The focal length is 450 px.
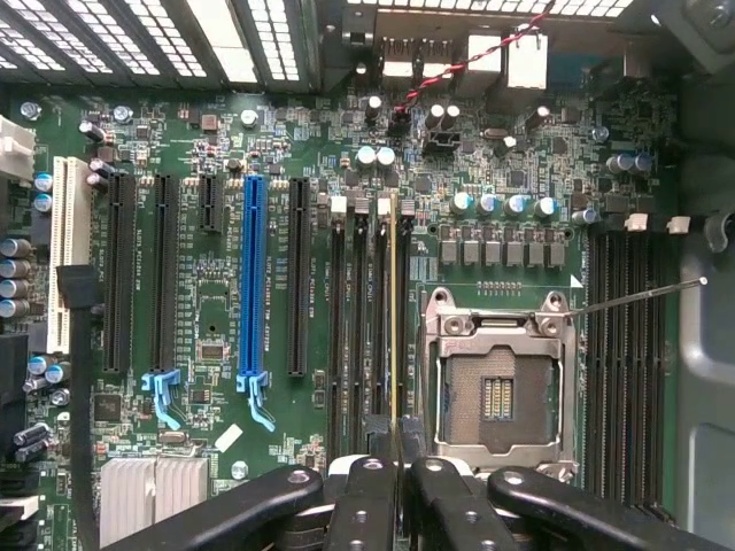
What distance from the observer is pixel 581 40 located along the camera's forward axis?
19.9cm

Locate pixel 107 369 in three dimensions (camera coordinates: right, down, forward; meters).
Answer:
(-0.115, 0.039, 0.199)

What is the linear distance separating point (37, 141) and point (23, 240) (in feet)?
0.153

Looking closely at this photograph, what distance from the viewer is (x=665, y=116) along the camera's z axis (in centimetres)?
22.5

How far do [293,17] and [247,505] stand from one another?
0.151 metres

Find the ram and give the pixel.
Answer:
(393, 321)

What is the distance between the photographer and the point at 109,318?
200 mm

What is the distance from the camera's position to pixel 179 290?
0.692 ft

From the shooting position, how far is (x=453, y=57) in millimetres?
206

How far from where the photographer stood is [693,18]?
16.4 centimetres

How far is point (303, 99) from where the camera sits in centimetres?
21.5

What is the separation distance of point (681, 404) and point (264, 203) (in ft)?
0.735

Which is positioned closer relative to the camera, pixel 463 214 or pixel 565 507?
pixel 565 507

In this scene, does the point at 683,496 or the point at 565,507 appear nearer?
the point at 565,507

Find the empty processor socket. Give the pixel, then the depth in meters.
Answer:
[496,390], 0.215 meters

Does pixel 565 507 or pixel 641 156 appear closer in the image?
pixel 565 507

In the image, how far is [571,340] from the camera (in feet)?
0.716

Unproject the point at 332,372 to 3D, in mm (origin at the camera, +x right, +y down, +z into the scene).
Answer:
(-16, 42, 211)

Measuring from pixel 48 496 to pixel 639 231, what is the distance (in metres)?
0.299
